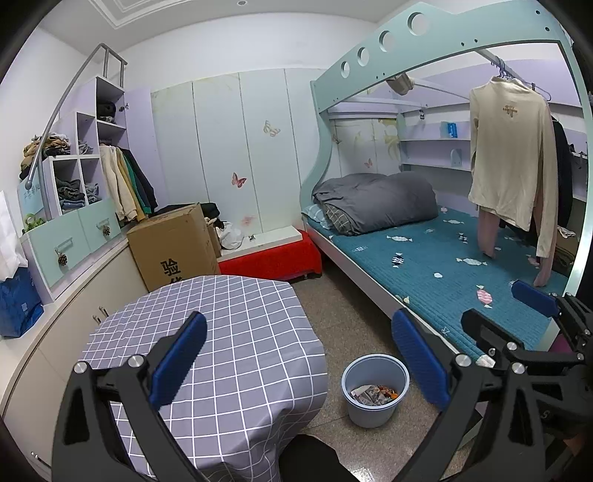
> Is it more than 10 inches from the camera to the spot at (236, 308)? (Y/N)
Y
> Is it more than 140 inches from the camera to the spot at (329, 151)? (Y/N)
N
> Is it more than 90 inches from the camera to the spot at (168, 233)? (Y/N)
N
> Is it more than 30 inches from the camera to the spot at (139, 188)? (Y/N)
Y
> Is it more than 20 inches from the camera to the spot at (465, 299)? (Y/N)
Y
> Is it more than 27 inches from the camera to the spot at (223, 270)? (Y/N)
Y
